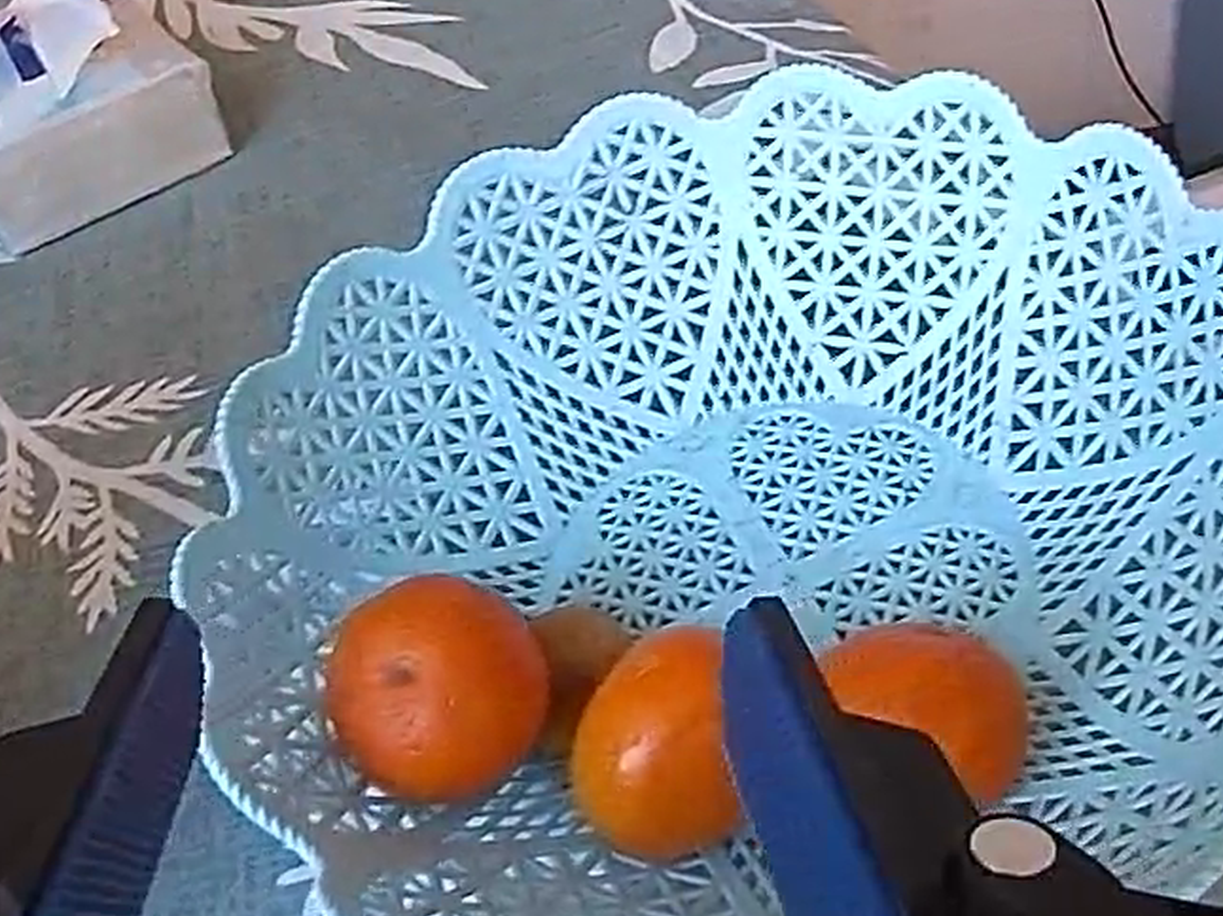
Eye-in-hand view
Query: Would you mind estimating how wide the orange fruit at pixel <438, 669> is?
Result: 3.8 cm
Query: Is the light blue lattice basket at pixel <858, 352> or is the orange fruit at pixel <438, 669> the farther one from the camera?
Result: The light blue lattice basket
